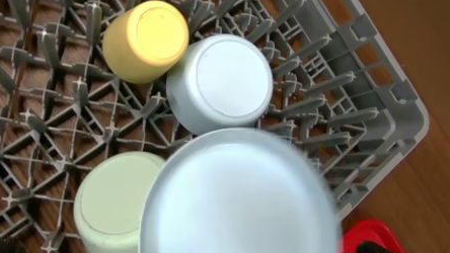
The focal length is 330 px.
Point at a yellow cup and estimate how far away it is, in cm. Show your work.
Position in the image: (146, 39)
Endpoints: (120, 15), (171, 66)
Span in the image = √((171 - 120)² + (66 - 15)²) = 72 px
Actual span ≈ 6.4 cm
Distance from the camera = focal length · actual span / span in the image = 330 · 6.4 / 72 = 29.3 cm
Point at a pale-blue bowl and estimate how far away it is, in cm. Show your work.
Position in the image: (219, 81)
Endpoints: (166, 92), (272, 73)
Span in the image = √((272 - 166)² + (92 - 73)²) = 108 px
Actual span ≈ 11.5 cm
Distance from the camera = focal length · actual span / span in the image = 330 · 11.5 / 108 = 35.1 cm
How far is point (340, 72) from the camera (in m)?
0.467
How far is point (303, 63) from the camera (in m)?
0.469
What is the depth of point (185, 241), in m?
0.226
